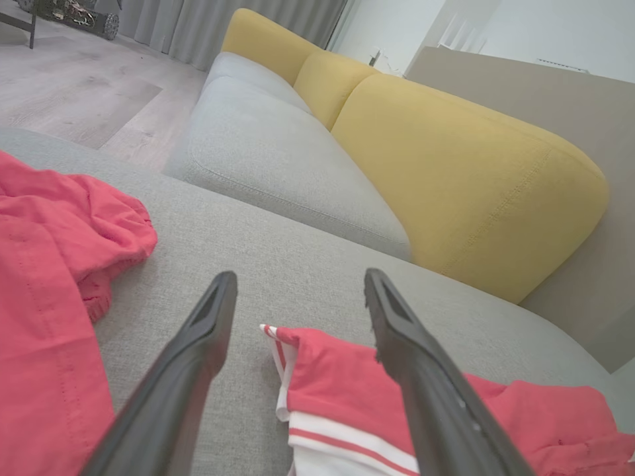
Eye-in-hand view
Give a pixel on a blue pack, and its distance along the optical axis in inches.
I can't see the blue pack here.
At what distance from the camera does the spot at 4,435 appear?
4.5 inches
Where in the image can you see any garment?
331,371
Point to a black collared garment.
I'd need a view that shows the black collared garment, and this one doesn't.
